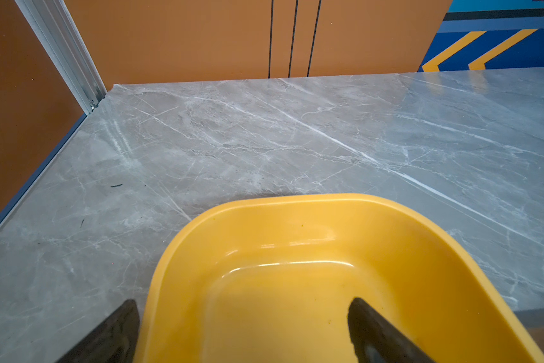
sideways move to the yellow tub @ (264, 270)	right: 0.017 m
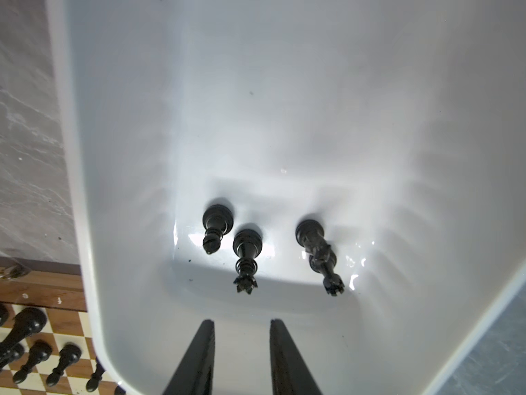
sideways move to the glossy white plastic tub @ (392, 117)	right: 0.083 m
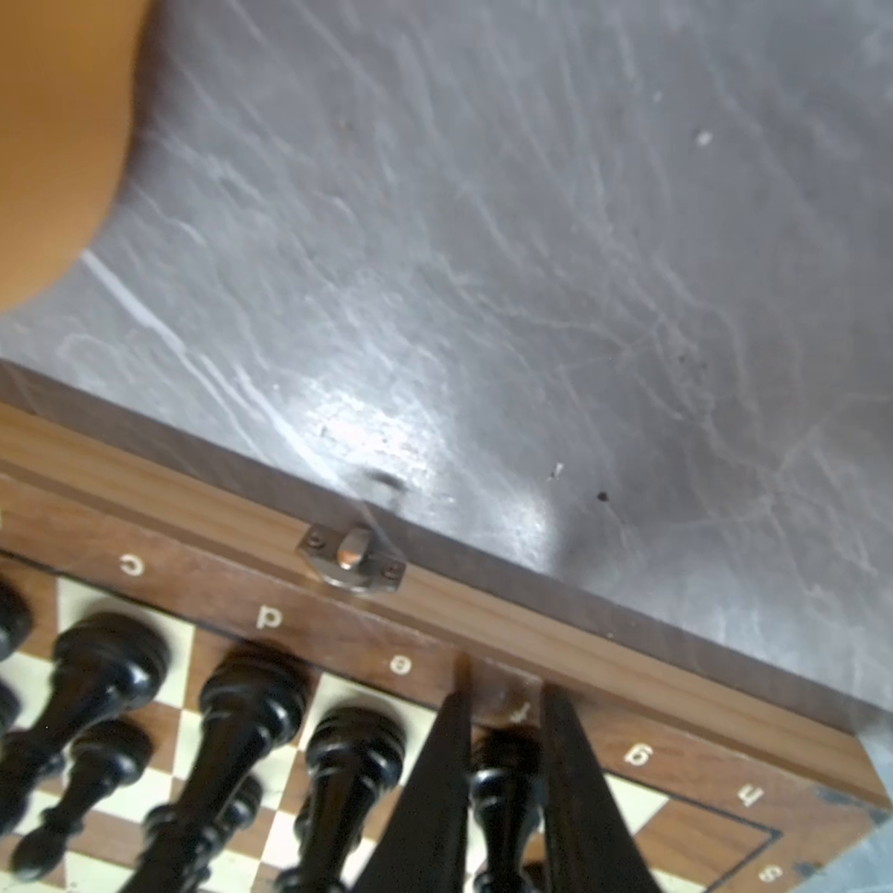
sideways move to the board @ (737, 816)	right: 0.051 m
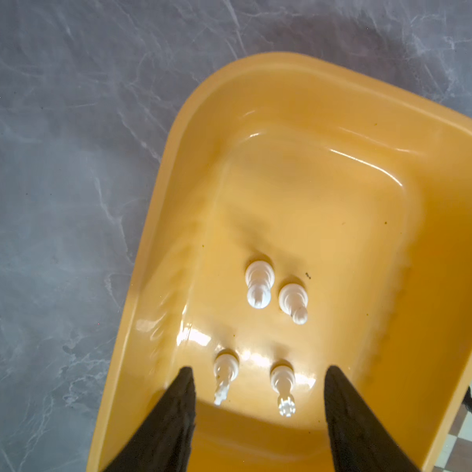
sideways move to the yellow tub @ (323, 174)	right: 0.044 m
